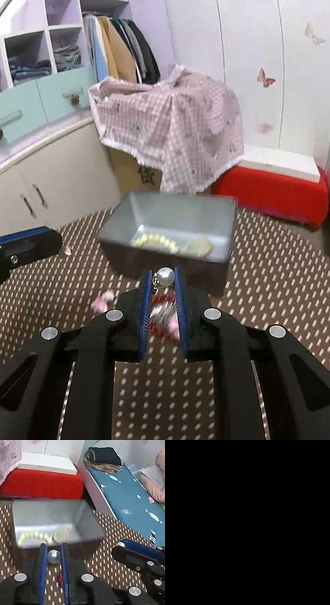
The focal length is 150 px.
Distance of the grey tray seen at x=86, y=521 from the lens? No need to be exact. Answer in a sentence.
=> It's 0.3 m away.
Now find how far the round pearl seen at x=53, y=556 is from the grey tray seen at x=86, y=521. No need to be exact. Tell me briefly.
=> ~0.2 m
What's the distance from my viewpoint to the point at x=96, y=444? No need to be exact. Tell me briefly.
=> About 1.5 m.
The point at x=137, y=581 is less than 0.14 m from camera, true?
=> no
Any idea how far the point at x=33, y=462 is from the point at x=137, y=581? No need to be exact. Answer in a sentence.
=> It comes to 1.2 m.
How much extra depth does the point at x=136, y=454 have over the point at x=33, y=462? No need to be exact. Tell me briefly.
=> 0.5 m behind.
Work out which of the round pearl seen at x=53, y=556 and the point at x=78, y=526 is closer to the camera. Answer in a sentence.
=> The round pearl seen at x=53, y=556 is nearer.
